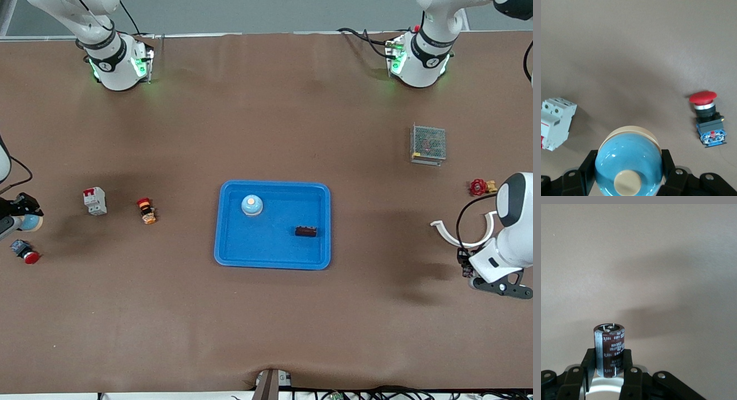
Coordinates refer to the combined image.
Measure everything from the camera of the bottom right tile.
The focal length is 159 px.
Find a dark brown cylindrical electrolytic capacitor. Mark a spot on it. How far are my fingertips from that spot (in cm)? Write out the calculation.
Where the fingertips would meet: pixel (608, 363), depth: about 16.4 cm
Dark brown cylindrical electrolytic capacitor: pixel (609, 349), depth: about 14.1 cm
Forward = object depth - fingertip depth = 14.1 - 16.4 = -2.3 cm
Right of the fingertips: about 0.2 cm
Down from the fingertips: about -2.1 cm
Straight-line distance = sqrt(forward^2 + right^2 + down^2) = sqrt((-2.3)^2 + 0.2^2 + (-2.1)^2) = 3.1 cm
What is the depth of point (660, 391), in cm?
10.3
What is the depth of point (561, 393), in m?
0.086
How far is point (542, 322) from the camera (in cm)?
24.8
